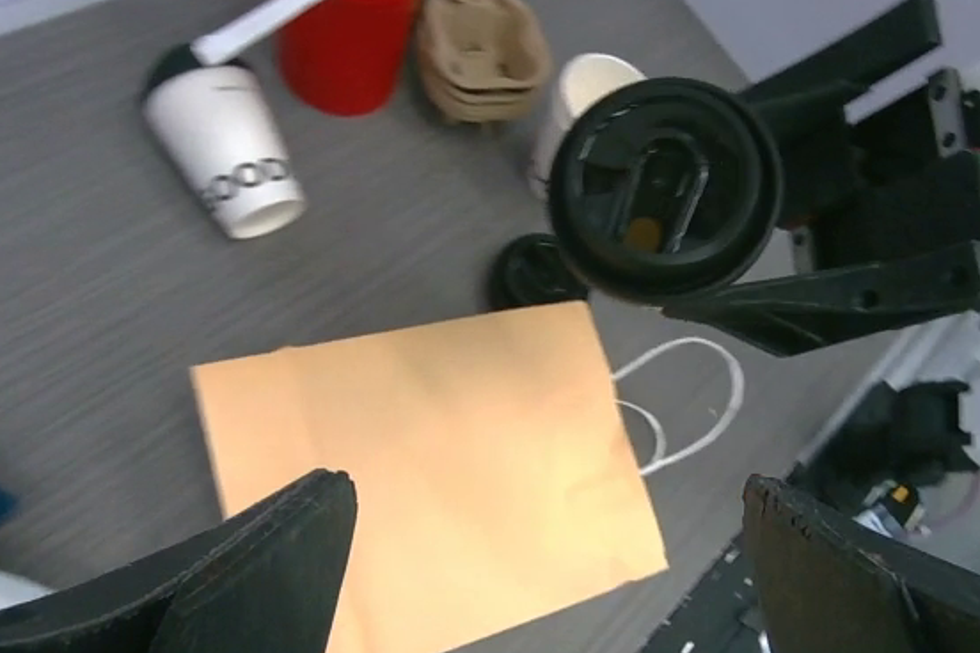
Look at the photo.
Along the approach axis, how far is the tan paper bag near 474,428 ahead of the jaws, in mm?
about 203 millimeters
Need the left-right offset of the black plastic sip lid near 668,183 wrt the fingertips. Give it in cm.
4.4 centimeters to the right
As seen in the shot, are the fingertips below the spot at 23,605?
no
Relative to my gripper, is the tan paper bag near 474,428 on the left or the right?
left
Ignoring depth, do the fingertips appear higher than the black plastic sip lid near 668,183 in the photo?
no
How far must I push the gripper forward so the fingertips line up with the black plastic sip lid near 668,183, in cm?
about 14.2 centimeters
